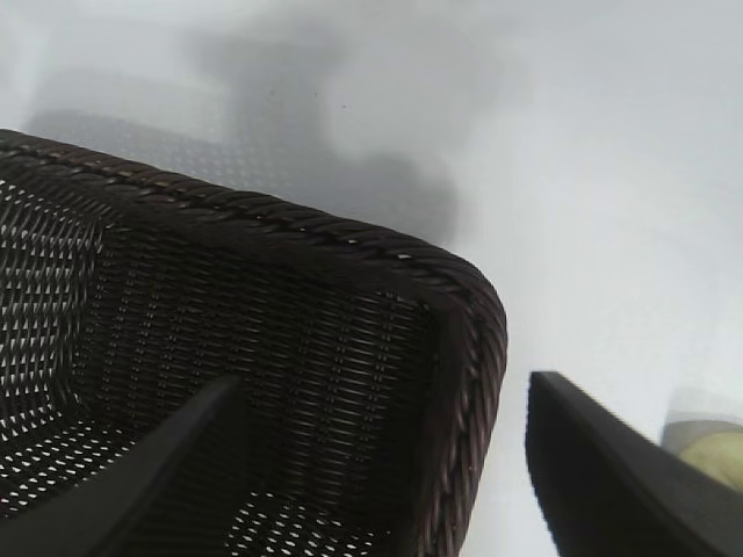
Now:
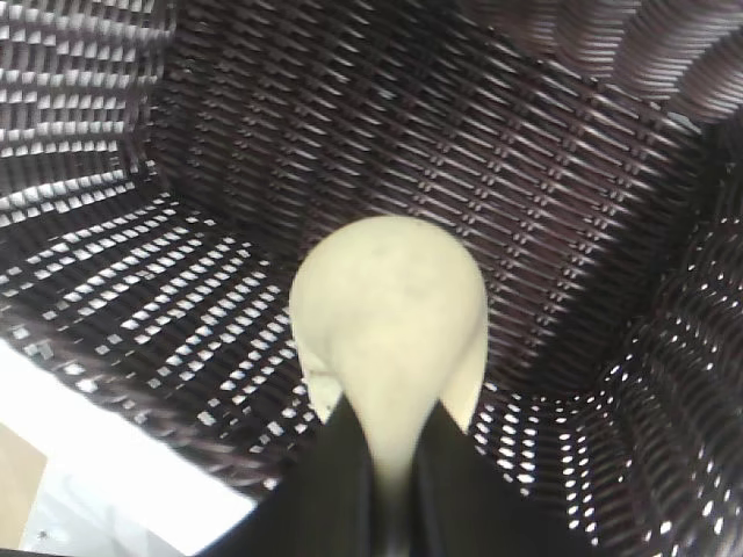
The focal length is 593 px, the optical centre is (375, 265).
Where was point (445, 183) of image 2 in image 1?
[274, 370]
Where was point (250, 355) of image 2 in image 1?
hidden
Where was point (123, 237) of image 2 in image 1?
[48, 453]
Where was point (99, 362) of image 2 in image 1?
out of view
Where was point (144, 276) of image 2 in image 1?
[62, 478]
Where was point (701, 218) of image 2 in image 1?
[439, 363]
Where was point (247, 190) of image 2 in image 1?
[142, 401]
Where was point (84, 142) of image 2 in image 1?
[21, 388]
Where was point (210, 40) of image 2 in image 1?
[110, 302]
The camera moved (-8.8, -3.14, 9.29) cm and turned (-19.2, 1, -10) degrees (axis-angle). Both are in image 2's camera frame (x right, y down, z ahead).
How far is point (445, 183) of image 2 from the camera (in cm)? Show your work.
Match in image 1: (274, 370)
Lens distortion: small
Corrected for the turn = (274, 370) rotated by (19.2, -1, 10) degrees = (264, 150)
Disparity in x = 264 - 445 = -181 px
Pixels from centre = 264 - 375 = -111 px
Depth = (focal length * move right - pixels from centre * move ahead) / disparity = (593 * (-8.8) - (-111) * 9.29) / (-181) = (-5218.4 - (-1031.19)) / (-181) = -4187.21 / (-181) = 23.1 cm
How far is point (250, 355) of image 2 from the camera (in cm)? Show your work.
Match in image 1: hidden, so can't triangulate
Depth ≈ 22.1 cm
